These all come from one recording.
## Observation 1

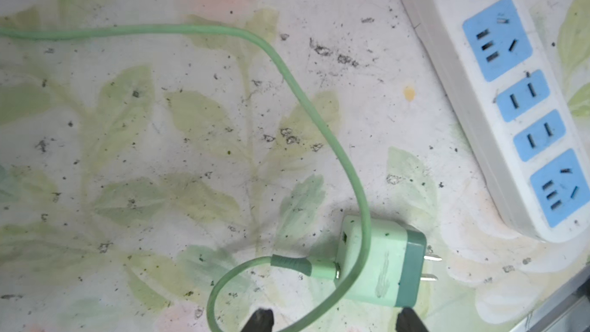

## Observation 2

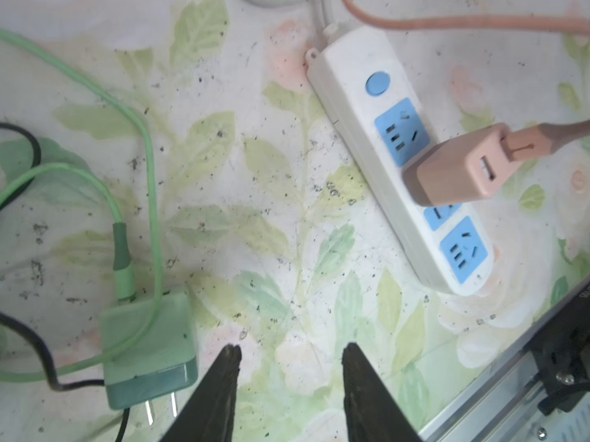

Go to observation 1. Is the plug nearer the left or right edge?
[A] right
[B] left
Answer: [A] right
